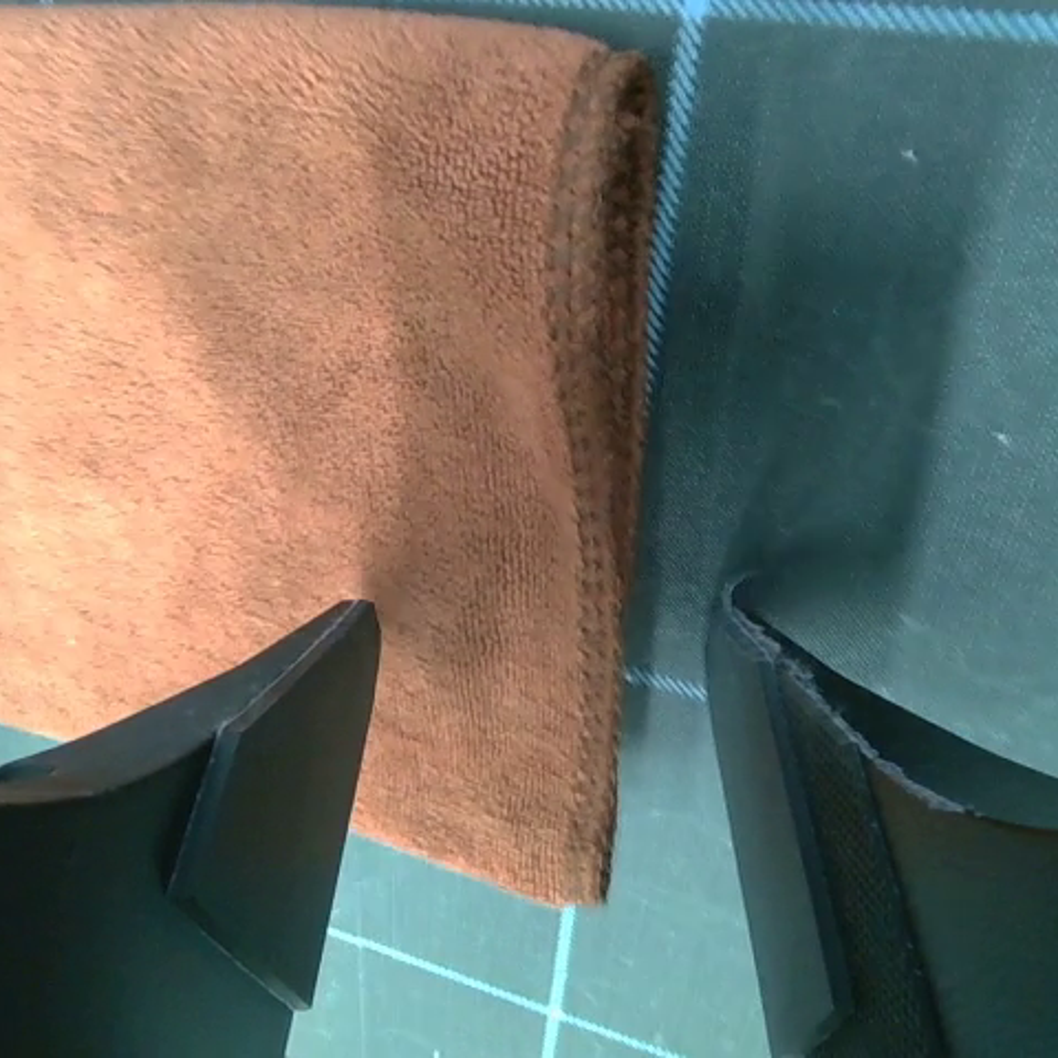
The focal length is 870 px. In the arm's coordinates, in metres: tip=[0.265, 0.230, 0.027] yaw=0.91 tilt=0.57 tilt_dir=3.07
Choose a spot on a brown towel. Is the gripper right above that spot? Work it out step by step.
Brown towel: pixel (245, 307)
Where the gripper would land: (538, 632)
Offset right in the image ≈ -0.048 m
Offset up in the image ≈ 0.052 m
Image right, in the arm's axes = (cos(yaw), sin(yaw)) = (cos(0.91), sin(0.91)) = (0.614, 0.790)
Image up, in the arm's axes = (-sin(yaw), cos(yaw)) = (-0.790, 0.614)
Move = offset right * image right + offset up * image up = -0.048 * (0.614, 0.790) + 0.052 * (-0.790, 0.614) = (-0.071, -0.006) m
Goal = tip + move = (0.265, 0.230) + (-0.071, -0.006) = (0.194, 0.224) m
Distance to move = sqrt((-0.071)^2 + (-0.006)^2) = 0.071 m
Lined up (within 0.02 m)? 0.071 >= 0.02, so no
